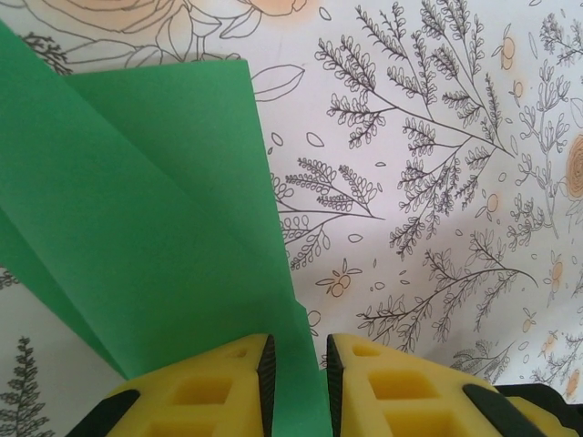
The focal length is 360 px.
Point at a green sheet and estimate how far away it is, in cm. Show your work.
Pixel: (147, 259)
Edges: (84, 338), (195, 190)
Span in the image = √((195 − 84)² + (338 − 190)²) = 185 px
Real span ≈ 4.3 cm
Depth = focal length × real span / span in the image = 360 × 4.3 / 185 = 8.4 cm
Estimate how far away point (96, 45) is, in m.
0.076
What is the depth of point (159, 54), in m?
0.082
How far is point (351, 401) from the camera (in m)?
0.064
